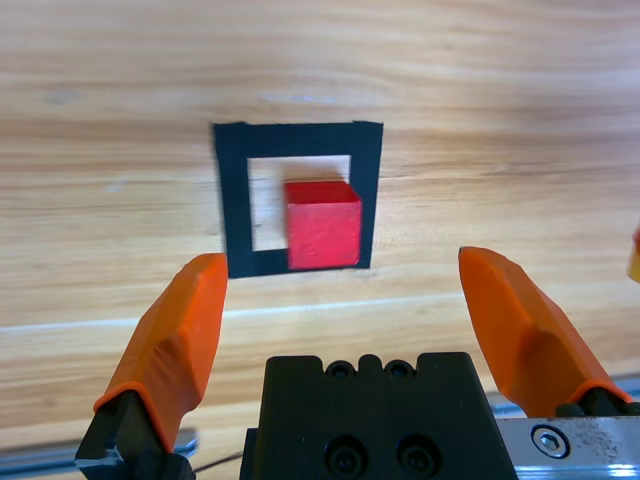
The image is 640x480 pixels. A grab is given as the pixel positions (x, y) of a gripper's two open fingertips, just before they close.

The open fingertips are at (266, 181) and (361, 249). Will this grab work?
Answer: Yes

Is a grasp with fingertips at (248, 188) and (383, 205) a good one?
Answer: Yes

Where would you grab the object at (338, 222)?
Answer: [[267, 219], [364, 214]]

